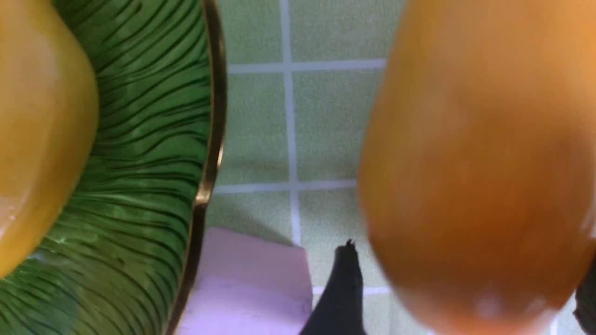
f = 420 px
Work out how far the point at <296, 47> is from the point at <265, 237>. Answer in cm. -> approximately 6.5 cm
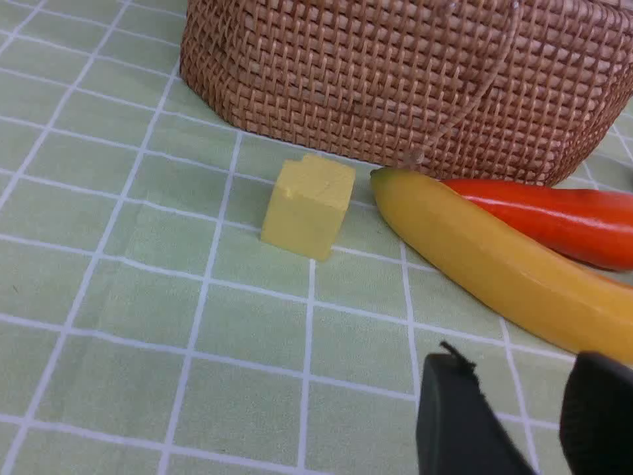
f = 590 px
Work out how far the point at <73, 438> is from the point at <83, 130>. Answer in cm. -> approximately 17.1 cm
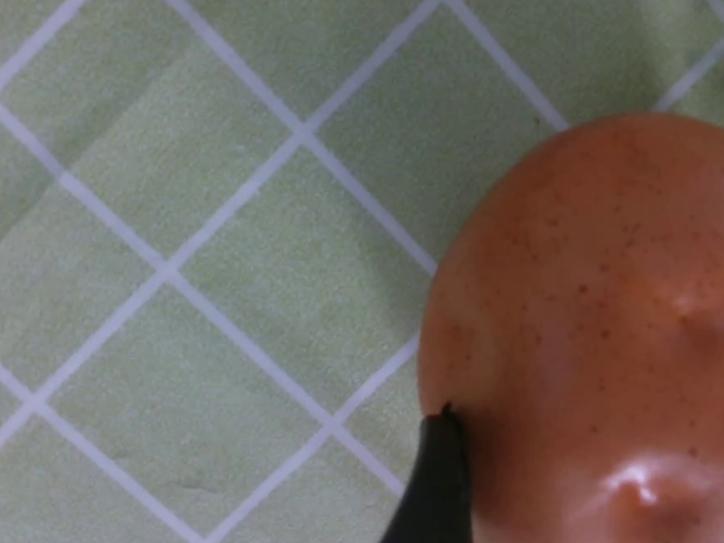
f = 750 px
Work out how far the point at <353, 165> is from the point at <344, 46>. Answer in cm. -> approximately 2.3 cm
